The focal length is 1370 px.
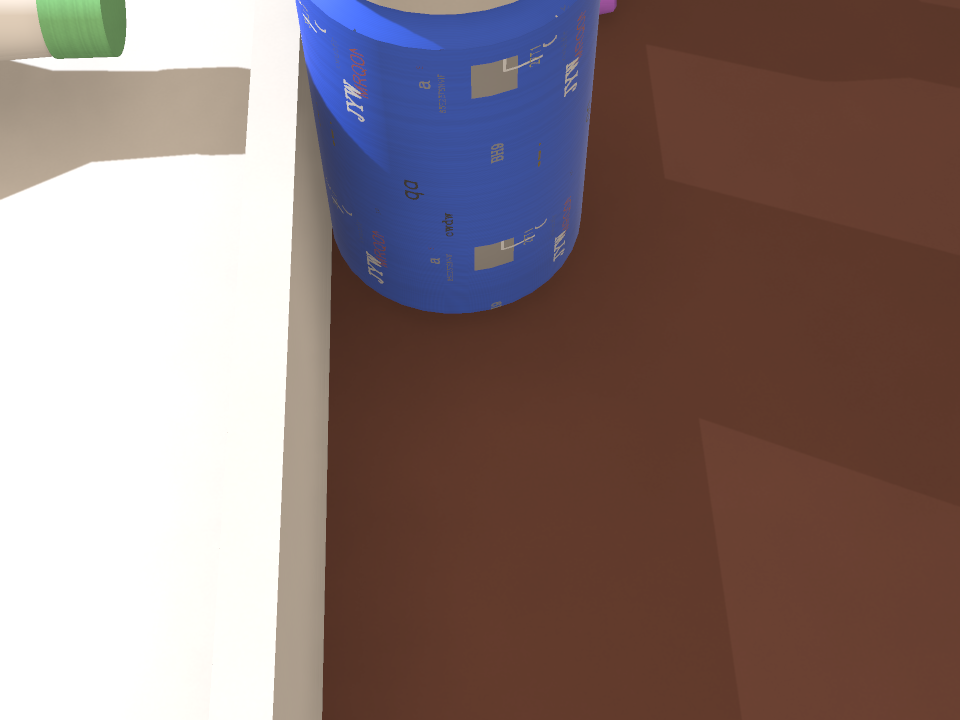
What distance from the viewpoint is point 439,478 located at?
0.340 meters

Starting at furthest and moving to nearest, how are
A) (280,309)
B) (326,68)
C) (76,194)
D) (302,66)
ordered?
(76,194)
(302,66)
(326,68)
(280,309)

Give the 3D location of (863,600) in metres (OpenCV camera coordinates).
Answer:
(0.090, 0.057, 0.322)

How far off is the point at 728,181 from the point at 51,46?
0.191 meters

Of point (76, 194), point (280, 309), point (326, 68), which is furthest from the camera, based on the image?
point (76, 194)

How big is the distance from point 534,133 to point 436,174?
0.079 feet

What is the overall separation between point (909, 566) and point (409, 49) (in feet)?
0.555

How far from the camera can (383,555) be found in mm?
329

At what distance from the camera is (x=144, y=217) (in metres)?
0.379

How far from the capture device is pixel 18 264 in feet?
1.218

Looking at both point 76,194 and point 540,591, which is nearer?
point 540,591

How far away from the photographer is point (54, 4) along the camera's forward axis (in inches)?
14.45

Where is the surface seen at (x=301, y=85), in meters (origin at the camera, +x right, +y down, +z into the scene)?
(-0.041, -0.063, 0.316)

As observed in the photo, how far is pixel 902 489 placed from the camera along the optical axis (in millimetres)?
337

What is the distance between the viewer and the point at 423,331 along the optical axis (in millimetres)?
363

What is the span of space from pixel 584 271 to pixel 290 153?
0.104 m

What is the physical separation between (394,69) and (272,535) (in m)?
0.100

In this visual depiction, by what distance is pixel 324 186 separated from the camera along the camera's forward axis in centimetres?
36.3

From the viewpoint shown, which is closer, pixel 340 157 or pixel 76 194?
pixel 340 157

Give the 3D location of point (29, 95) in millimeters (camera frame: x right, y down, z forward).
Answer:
(-133, -78, 404)

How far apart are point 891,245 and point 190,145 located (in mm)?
199

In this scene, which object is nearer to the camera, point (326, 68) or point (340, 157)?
point (326, 68)

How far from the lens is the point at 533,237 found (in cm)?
34.1
